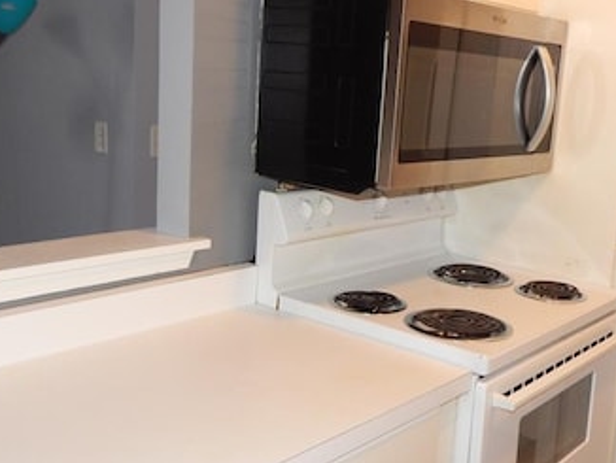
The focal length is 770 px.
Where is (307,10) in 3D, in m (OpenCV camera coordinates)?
(0.00, -0.45, 1.57)

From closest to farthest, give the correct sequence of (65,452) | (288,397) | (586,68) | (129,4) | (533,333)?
(65,452), (288,397), (533,333), (586,68), (129,4)

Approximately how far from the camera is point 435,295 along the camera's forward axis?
6.21 feet

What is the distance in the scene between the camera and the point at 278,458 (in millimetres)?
1119

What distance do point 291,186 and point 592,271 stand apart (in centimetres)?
86

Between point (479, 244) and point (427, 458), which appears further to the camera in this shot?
point (479, 244)

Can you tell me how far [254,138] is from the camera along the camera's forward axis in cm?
176

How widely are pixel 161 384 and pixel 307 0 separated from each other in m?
0.80

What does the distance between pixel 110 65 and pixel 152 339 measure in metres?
1.70

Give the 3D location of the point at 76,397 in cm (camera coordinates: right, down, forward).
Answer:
(-37, 27, 129)

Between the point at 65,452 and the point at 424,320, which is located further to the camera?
the point at 424,320

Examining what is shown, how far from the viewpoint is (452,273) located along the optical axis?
2.08 metres

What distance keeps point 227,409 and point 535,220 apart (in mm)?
1189

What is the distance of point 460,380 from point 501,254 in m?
0.84

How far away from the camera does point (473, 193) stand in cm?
224

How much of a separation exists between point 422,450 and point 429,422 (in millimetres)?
52

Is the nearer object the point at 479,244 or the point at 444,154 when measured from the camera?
the point at 444,154

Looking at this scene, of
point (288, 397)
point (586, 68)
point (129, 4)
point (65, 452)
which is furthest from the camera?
point (129, 4)

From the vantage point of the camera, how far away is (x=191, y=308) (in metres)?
1.69

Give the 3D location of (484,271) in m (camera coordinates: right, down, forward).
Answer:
(0.48, 0.11, 2.09)

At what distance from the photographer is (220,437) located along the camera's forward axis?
3.84 feet

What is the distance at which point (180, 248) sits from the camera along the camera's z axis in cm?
164
